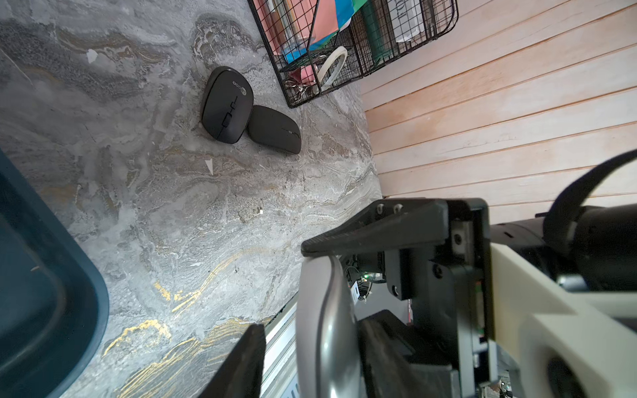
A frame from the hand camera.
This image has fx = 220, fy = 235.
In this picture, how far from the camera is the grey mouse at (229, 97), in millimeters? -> 275 mm
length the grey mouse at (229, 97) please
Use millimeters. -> 88 mm
